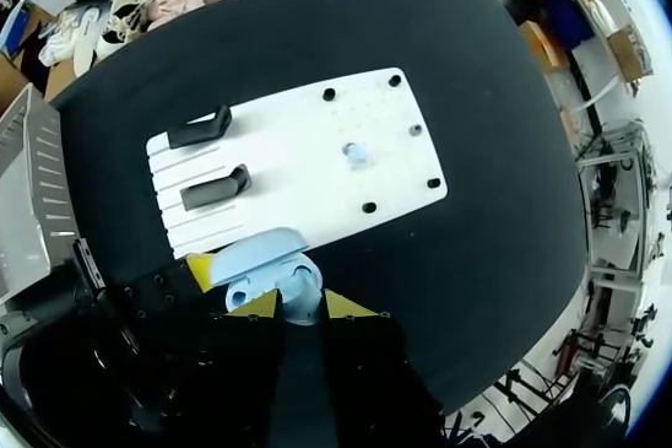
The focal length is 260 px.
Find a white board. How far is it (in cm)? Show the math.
Position in the image: (309, 127)
Edges: (269, 95), (319, 246)
Span in pixels = sqrt((319 - 269)**2 + (246 - 95)**2) = 159 px
Actual span ~ 15.9 cm
Distance = focal length * actual span / span in pixels = 260 * 15.9 / 159 = 26.0 cm
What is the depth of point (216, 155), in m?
0.245
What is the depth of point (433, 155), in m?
0.261
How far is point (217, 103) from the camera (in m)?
0.256
